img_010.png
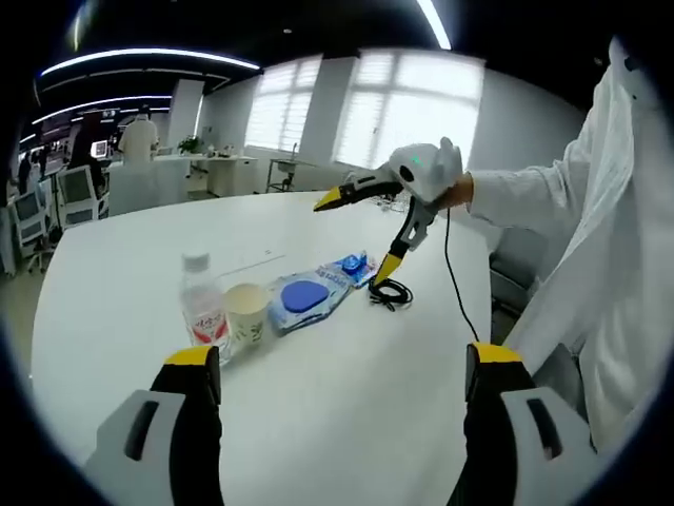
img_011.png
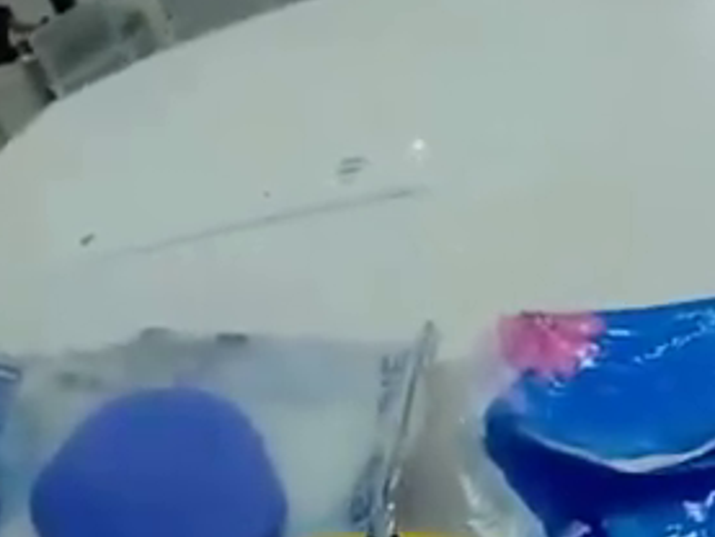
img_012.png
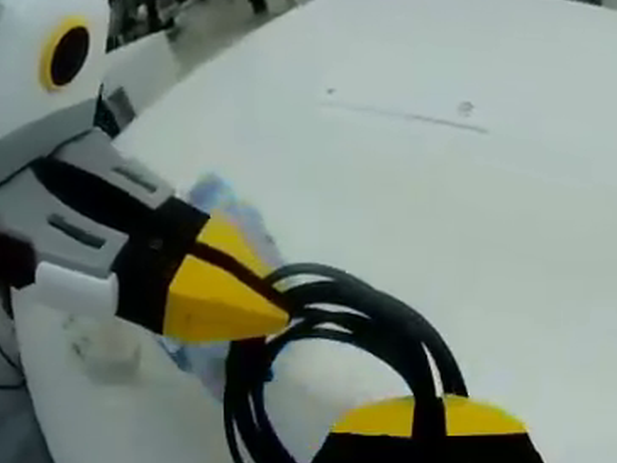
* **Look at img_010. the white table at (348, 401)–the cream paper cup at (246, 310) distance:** 18.9 cm
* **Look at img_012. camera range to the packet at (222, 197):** 37.2 cm
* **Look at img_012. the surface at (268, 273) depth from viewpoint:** 15.1 cm
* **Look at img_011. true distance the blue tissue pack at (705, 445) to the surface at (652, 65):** 28.9 cm
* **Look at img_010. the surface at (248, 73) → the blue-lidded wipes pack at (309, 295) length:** 547.3 cm
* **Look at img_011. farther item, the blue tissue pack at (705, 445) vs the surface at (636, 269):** the surface at (636, 269)
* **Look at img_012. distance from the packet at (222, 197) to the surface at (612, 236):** 36.5 cm
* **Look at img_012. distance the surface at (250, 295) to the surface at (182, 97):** 70.2 cm
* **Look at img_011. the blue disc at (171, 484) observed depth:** 16.7 cm
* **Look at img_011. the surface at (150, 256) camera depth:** 31.1 cm
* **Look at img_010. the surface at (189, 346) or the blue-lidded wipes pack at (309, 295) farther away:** the blue-lidded wipes pack at (309, 295)
